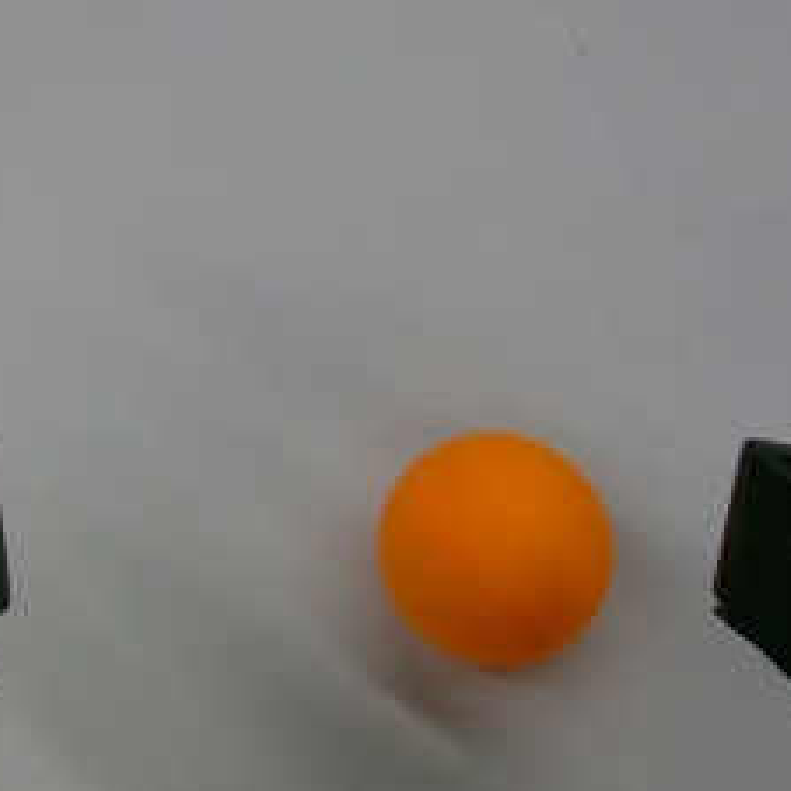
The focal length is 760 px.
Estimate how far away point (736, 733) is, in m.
0.141
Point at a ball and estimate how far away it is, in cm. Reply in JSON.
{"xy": [498, 547], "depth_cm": 12.5}
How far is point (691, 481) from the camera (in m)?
0.165
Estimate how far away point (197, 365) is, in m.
0.175
